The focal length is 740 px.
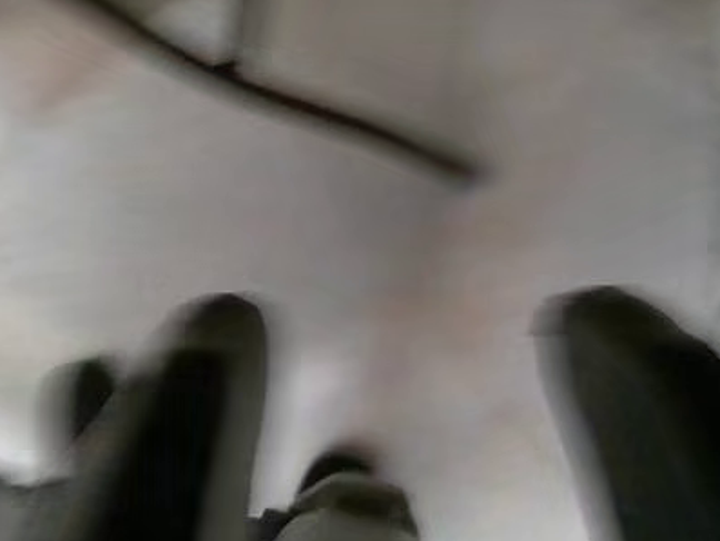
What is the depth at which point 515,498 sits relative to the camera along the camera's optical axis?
2.027 feet

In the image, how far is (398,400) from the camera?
0.63m

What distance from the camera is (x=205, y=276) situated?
641mm

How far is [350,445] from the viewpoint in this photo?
62.8 cm

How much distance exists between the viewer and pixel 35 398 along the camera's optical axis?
0.64m

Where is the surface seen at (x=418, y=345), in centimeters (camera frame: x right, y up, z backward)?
(4.9, -6.4, -62.8)

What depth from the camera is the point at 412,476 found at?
623 millimetres

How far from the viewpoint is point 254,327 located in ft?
0.31

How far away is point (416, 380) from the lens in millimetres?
627

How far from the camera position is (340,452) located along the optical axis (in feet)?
2.06
